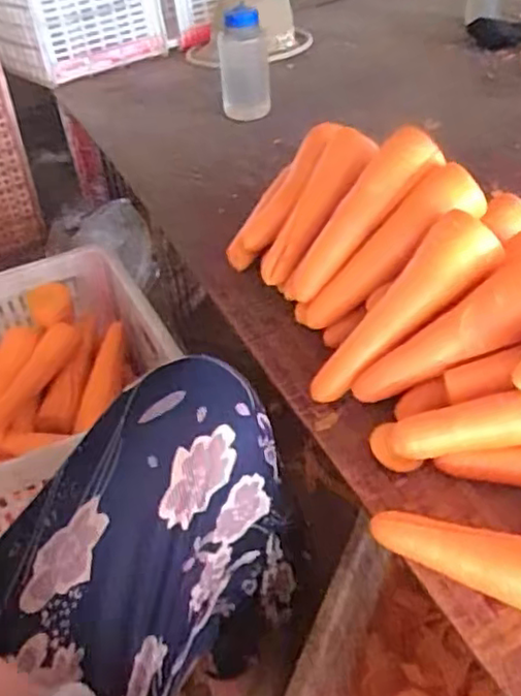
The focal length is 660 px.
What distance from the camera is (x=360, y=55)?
4.397 feet

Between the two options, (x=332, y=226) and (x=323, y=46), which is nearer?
(x=332, y=226)

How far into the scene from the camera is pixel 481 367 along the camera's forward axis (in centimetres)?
54.0

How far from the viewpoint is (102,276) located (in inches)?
36.34

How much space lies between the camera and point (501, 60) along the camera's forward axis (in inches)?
47.33

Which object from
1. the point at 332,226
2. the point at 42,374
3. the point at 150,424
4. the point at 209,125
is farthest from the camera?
the point at 209,125

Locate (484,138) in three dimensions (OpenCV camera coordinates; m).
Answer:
(0.333, -0.312, 0.974)

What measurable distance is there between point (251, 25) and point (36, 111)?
90.5 cm

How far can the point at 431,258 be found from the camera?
1.901 ft

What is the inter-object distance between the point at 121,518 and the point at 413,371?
273 millimetres

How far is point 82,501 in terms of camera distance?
1.428ft

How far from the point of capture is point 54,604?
0.41 m

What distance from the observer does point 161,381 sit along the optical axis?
1.581 ft

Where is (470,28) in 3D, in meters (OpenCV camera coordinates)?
(0.425, -0.644, 1.299)

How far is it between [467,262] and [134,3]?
1081 mm

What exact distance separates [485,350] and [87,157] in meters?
1.16

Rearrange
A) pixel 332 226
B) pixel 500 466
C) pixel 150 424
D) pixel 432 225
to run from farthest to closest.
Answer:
1. pixel 332 226
2. pixel 432 225
3. pixel 500 466
4. pixel 150 424

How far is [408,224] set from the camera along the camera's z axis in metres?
0.62

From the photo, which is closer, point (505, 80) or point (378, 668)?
point (378, 668)

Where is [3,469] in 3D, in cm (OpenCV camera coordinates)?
(-25.6, 12.0, 65.7)

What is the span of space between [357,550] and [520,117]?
0.76m

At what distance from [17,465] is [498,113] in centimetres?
88.2

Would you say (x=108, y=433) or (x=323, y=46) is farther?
(x=323, y=46)
